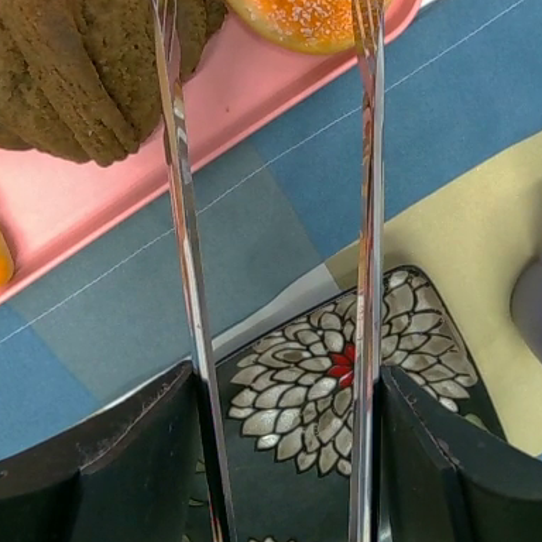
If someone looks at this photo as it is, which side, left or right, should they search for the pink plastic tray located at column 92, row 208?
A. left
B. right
A.

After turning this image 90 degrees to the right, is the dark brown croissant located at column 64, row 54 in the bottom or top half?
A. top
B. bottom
A.

